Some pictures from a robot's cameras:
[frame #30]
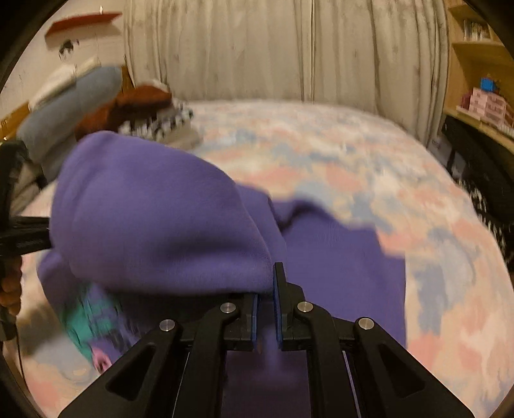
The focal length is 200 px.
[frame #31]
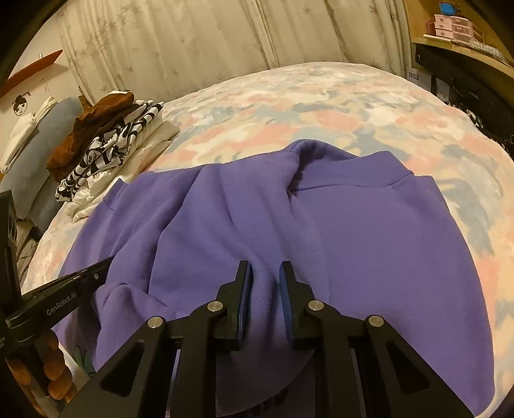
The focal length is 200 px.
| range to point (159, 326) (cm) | 7 |
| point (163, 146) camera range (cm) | 49 |
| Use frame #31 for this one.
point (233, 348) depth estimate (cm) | 7 |
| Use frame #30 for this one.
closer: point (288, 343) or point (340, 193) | point (288, 343) |
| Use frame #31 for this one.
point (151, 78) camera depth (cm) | 109 |
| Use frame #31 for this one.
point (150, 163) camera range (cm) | 46 |
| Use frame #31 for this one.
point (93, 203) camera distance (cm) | 37 |
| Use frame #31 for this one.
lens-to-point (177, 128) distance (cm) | 55 |
